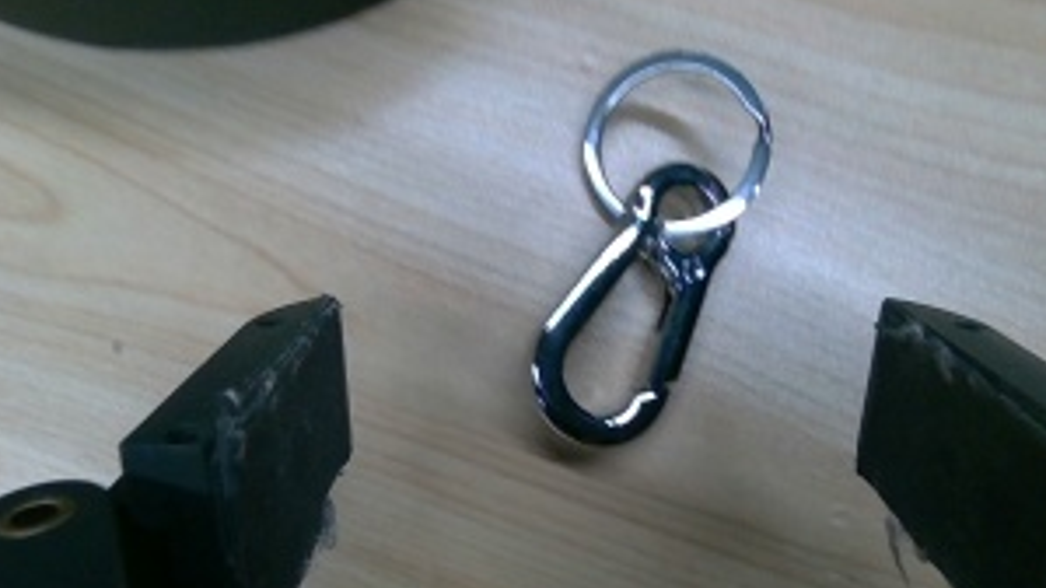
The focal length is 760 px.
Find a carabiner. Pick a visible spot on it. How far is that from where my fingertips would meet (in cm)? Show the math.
Where the fingertips would meet: at (604, 362), depth ≈ 11.2 cm
Carabiner: at (683, 264), depth ≈ 12.5 cm
Ahead = object depth - fingertip depth = 12.5 - 11.2 = 1.3 cm
Right of the fingertips ≈ 1.4 cm
Down from the fingertips ≈ -1.5 cm
Distance = √(ahead² + right² + down²) = √(1.3² + 1.4² + (-1.5)²) = 2.4 cm
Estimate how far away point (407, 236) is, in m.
0.125
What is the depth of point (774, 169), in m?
0.132
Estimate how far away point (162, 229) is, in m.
0.122
